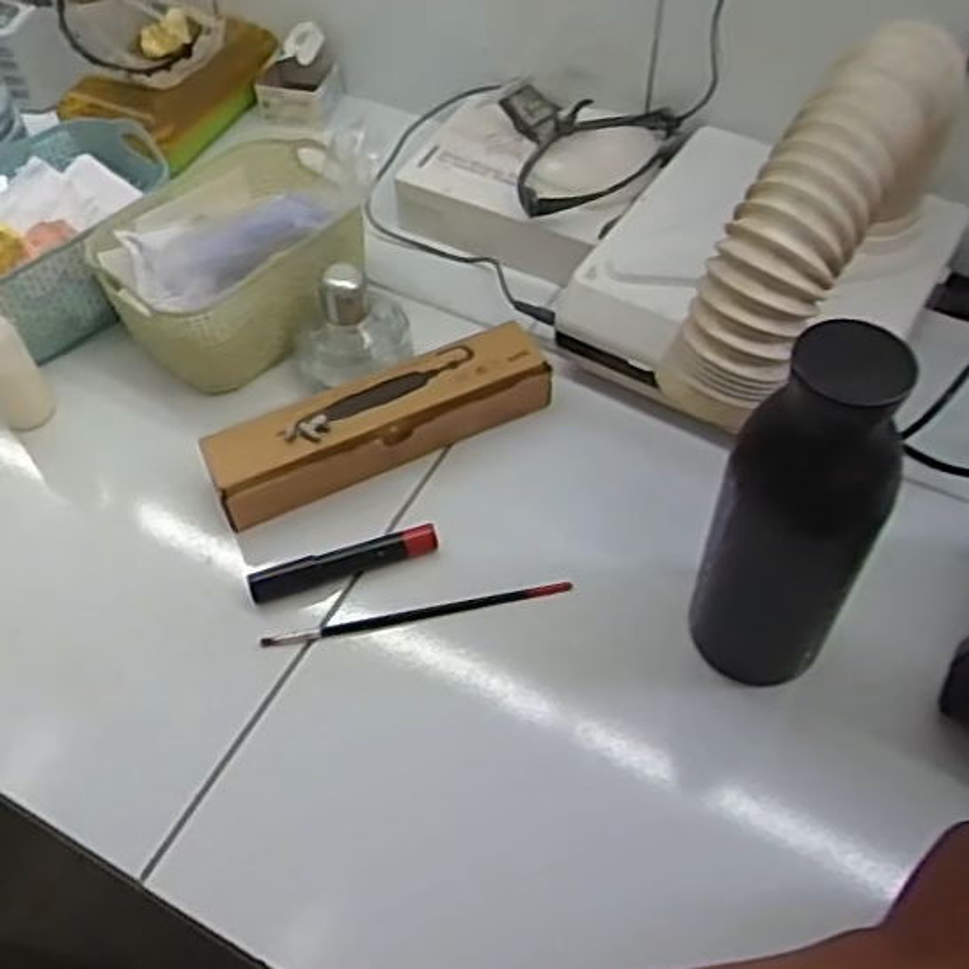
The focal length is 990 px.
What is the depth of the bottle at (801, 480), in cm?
45.1
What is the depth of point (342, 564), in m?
0.565
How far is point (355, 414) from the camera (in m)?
0.599
